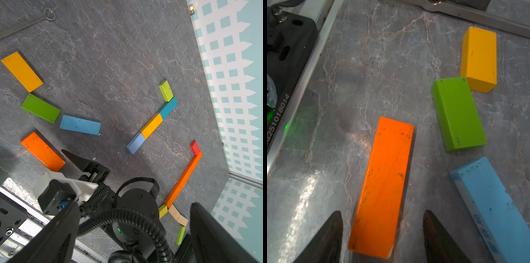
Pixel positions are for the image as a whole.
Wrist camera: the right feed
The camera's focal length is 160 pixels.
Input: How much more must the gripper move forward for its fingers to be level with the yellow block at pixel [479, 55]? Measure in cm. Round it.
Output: approximately 10 cm
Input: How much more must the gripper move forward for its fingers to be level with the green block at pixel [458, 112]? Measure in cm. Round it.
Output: approximately 6 cm
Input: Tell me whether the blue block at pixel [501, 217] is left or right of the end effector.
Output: right
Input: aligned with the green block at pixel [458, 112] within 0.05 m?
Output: nope
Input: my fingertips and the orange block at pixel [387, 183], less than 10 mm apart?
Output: nope
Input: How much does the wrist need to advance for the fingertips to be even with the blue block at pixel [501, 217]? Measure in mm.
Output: approximately 14 mm
